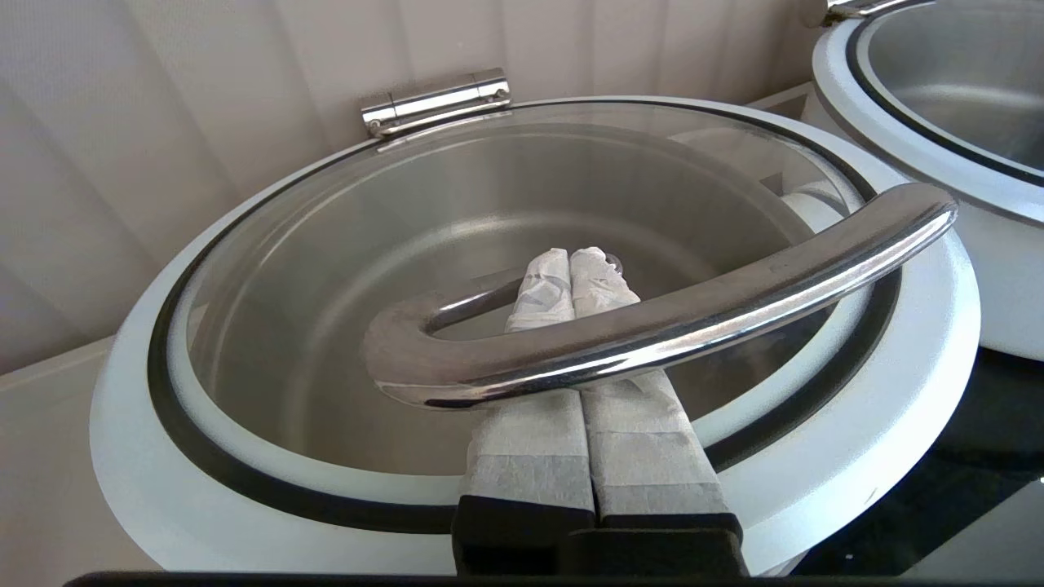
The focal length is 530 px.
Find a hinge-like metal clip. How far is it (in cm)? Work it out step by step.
Position in the image: (408, 108)
Opposite edges: (364, 120), (508, 84)
Span in the image = sqrt((508 - 364)**2 + (120 - 84)**2) = 148 px
Real span ~ 11.9 cm
Distance = focal length * real span / span in the image = 530 * 11.9 / 148 = 42.6 cm
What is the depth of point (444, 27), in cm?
39.7
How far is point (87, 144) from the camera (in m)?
0.34
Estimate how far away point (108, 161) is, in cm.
34.9
